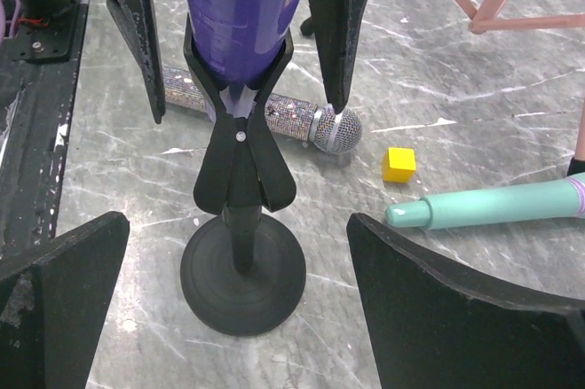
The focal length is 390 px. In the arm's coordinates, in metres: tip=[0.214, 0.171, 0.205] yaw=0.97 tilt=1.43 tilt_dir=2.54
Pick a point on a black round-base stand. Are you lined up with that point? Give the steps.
Black round-base stand: pixel (243, 302)
Where the gripper would land if it went straight down: (242, 324)
Gap right in the image ≈ 0.001 m
Gap up in the image ≈ 0.018 m
Image right, in the arm's axes = (cos(yaw), sin(yaw)) = (cos(0.97), sin(0.97)) = (0.565, 0.825)
Image up, in the arm's axes = (-sin(yaw), cos(yaw)) = (-0.825, 0.565)
Move = gap right × image right + gap up × image up = 0.001 × (0.565, 0.825) + 0.018 × (-0.825, 0.565) = (-0.014, 0.011) m
Target = tip + move = (0.214, 0.171) + (-0.014, 0.011) = (0.200, 0.182) m
Distance to move = √((-0.014)² + 0.011²) = 0.018 m
Lined up (within 0.02 m)? 0.018 < 0.02, so yes
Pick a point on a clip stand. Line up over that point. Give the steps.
Clip stand: pixel (243, 258)
Where the gripper would land if it went straight down: (242, 324)
Gap right in the image ≈ 0.001 m
Gap up in the image ≈ 0.044 m
Image right, in the arm's axes = (cos(yaw), sin(yaw)) = (cos(0.97), sin(0.97)) = (0.565, 0.825)
Image up, in the arm's axes = (-sin(yaw), cos(yaw)) = (-0.825, 0.565)
Move = gap right × image right + gap up × image up = 0.001 × (0.565, 0.825) + 0.044 × (-0.825, 0.565) = (-0.036, 0.026) m
Target = tip + move = (0.214, 0.171) + (-0.036, 0.026) = (0.178, 0.197) m
Distance to move = √((-0.036)² + 0.026²) = 0.044 m
Lined up already (within 0.02 m)? 0.044 ≥ 0.02, so no
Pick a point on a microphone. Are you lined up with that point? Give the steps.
Microphone: pixel (298, 119)
Where the gripper would land if it went straight down: (242, 324)
Gap right in the image ≈ 0.054 m
Gap up in the image ≈ 0.188 m
Image right, in the arm's axes = (cos(yaw), sin(yaw)) = (cos(0.97), sin(0.97)) = (0.565, 0.825)
Image up, in the arm's axes = (-sin(yaw), cos(yaw)) = (-0.825, 0.565)
Move = gap right × image right + gap up × image up = 0.054 × (0.565, 0.825) + 0.188 × (-0.825, 0.565) = (-0.125, 0.151) m
Target = tip + move = (0.214, 0.171) + (-0.125, 0.151) = (0.089, 0.322) m
Distance to move = √((-0.125)² + 0.151²) = 0.196 m
Lined up (within 0.02 m)? 0.196 ≥ 0.02, so no
